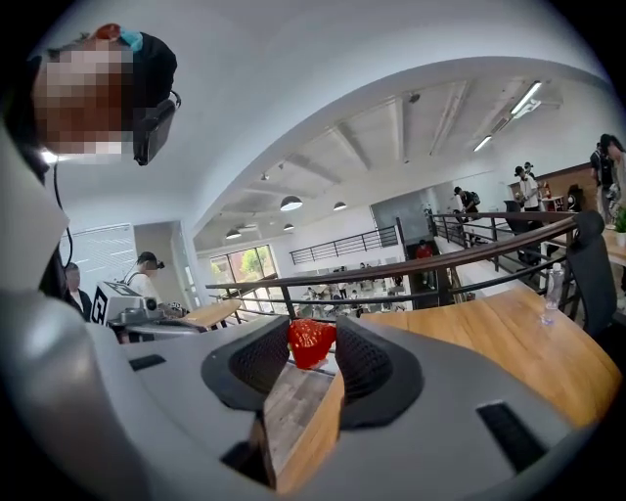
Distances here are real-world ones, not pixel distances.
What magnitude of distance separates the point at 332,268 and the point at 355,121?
5873mm

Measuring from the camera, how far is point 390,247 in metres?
5.644

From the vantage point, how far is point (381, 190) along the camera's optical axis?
540.0 centimetres

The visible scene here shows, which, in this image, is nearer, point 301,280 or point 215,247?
point 301,280

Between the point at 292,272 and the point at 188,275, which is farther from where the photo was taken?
the point at 292,272

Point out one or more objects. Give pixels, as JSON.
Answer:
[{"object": "red strawberry", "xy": [310, 343]}]

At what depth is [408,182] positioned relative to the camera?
15.981 ft

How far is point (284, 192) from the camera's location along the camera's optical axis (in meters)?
4.829

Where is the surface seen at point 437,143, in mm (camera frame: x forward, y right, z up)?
(3391, 4040, 3422)

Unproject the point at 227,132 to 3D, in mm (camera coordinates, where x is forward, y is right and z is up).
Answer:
(1348, -1028, 1370)

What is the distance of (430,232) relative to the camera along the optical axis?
4911 mm

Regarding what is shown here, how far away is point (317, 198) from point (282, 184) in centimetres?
234.0

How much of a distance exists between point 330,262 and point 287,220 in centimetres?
302.4

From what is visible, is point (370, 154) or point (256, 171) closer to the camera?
point (256, 171)

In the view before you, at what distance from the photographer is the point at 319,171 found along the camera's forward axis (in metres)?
4.475

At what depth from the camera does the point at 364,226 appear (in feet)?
19.829

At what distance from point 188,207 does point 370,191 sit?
233.18 inches

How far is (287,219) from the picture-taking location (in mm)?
7386
